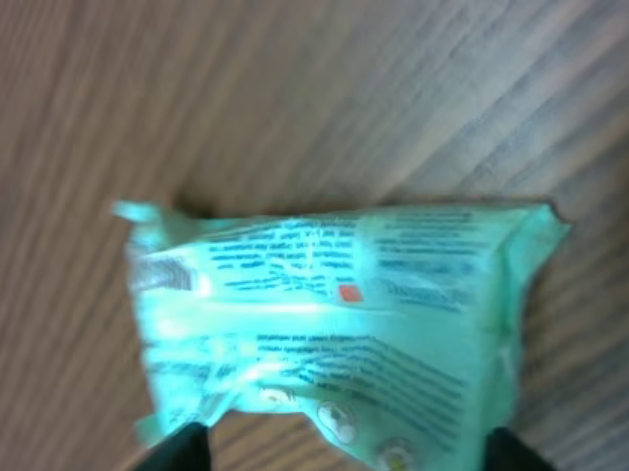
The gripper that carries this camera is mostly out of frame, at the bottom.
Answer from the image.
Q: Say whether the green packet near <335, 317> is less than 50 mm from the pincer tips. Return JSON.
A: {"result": true}
